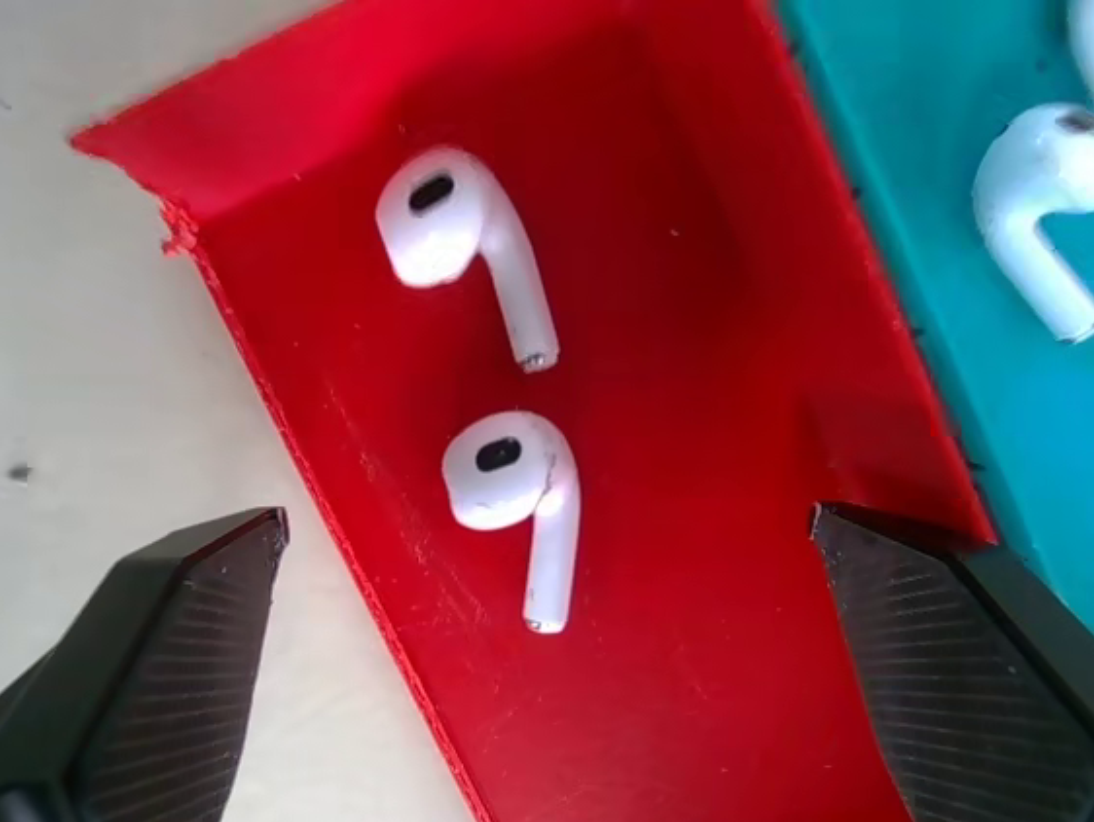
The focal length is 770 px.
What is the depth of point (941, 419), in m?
0.088
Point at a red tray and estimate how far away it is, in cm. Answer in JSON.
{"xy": [666, 764], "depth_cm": 12.5}
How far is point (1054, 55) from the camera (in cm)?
11.1
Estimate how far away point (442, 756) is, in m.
0.124
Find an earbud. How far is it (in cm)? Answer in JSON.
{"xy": [510, 468], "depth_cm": 10.7}
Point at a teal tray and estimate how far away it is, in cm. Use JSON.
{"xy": [956, 78], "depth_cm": 11.0}
